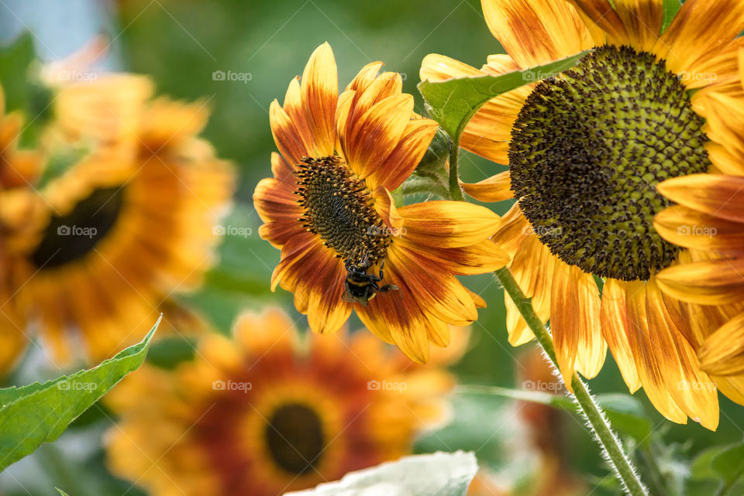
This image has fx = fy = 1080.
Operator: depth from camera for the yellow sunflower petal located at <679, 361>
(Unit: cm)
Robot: 45.4 centimetres
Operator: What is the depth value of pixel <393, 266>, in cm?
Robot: 49.0 centimetres
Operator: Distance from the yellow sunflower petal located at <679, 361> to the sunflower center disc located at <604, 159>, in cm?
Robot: 9.1 centimetres
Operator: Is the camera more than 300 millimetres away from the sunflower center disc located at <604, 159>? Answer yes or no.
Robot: yes
